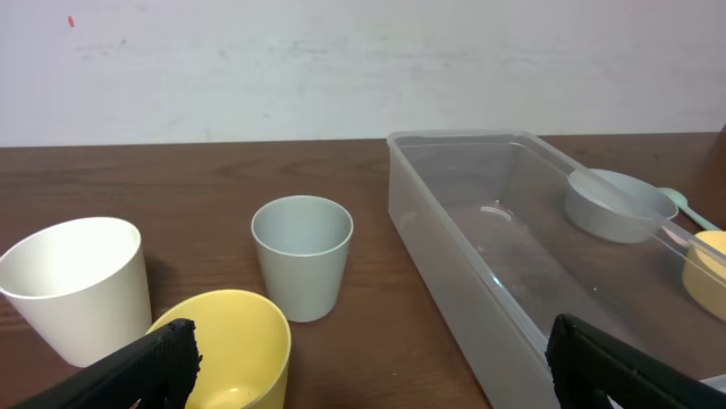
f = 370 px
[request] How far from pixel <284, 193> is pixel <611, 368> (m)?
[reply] 0.429 m.
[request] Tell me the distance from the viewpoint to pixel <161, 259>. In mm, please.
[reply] 354 mm.
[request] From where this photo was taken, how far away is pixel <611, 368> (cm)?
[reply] 7.1 cm.
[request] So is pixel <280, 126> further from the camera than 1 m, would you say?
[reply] Nope.
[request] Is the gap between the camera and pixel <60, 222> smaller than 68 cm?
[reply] Yep.
